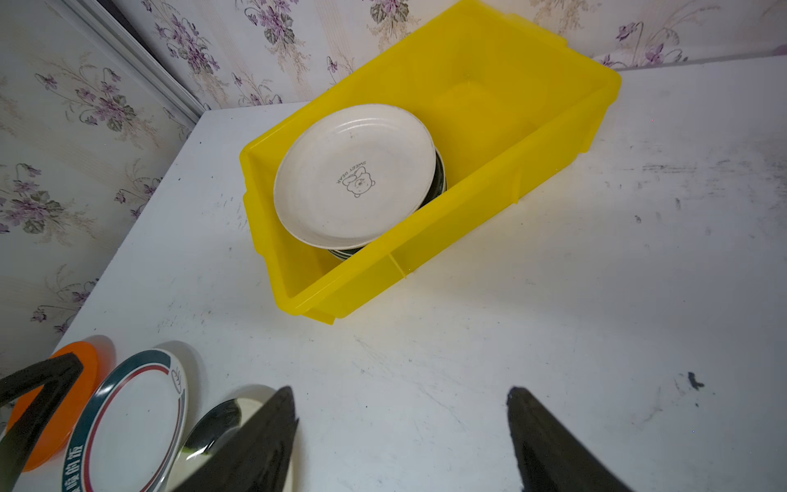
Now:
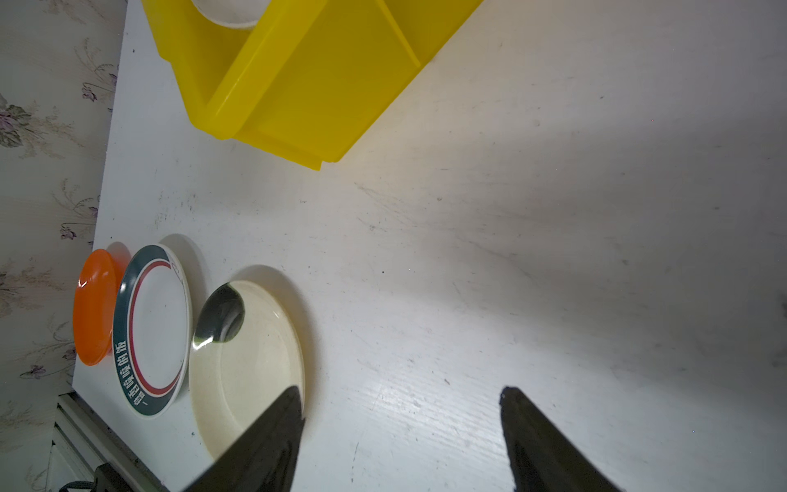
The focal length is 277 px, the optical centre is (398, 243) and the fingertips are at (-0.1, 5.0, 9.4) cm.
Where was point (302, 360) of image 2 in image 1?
[292, 477]
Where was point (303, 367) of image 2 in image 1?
[292, 483]
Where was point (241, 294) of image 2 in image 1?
[242, 411]
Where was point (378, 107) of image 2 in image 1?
[377, 292]
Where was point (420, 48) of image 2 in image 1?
[406, 269]
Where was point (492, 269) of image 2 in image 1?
[439, 415]
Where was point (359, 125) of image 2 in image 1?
[364, 300]
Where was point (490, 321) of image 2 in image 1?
[436, 452]
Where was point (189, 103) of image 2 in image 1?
[276, 291]
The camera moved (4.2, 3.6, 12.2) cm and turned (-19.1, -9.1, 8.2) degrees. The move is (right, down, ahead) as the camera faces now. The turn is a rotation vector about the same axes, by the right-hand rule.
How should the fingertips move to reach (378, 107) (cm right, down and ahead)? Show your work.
Match in image 1: (377, 292)
Lens distortion: small, but non-square pixels can throw off triangulation
Depth by eye ≈ 20.0 cm
Right of the camera ≈ -1.4 cm
Down from the camera ≈ -9.3 cm
From the fingertips = (right, down, depth) - fingertips = (-1.4, -9.3, 20.0) - (-0.1, 5.0, 9.4) = (-1.3, -14.3, 10.6) cm
If I closed now, would that point be between the fingertips? no
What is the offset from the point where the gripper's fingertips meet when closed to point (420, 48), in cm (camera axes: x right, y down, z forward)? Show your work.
Match in image 1: (406, 269)
Lens distortion: small, but non-square pixels can throw off triangulation
Depth by eye ≈ 17.9 cm
Right of the camera ≈ 1.4 cm
Down from the camera ≈ -11.8 cm
From the fingertips = (right, down, depth) - fingertips = (1.4, -11.8, 17.9) - (-0.1, 5.0, 9.4) = (1.5, -16.8, 8.5) cm
If I closed now, would that point be between the fingertips? no
